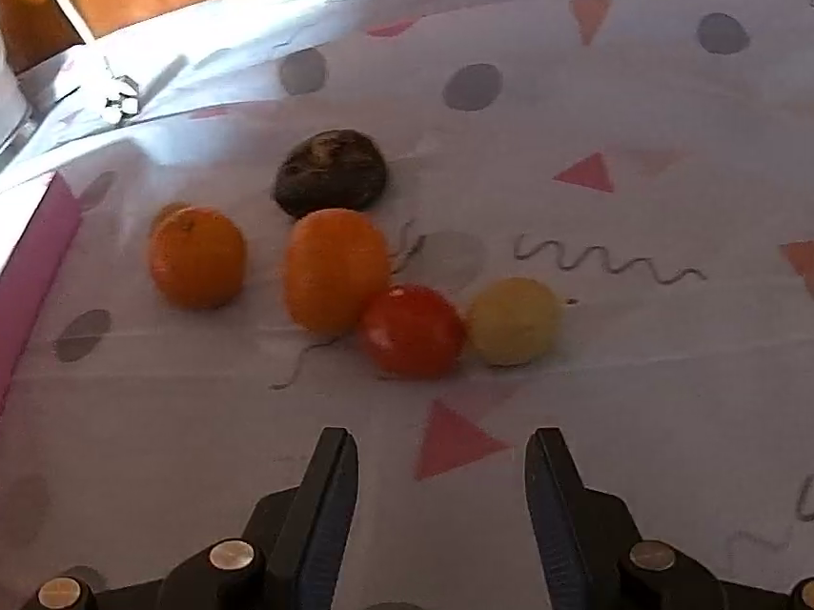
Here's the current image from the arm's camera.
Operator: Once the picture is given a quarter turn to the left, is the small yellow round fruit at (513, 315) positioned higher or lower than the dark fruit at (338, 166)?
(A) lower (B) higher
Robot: (B) higher
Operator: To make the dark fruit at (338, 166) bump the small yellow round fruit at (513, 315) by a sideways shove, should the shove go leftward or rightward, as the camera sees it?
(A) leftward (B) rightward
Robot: (B) rightward
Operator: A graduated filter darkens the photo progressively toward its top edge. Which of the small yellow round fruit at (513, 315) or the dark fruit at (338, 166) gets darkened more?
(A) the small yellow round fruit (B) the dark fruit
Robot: (B) the dark fruit
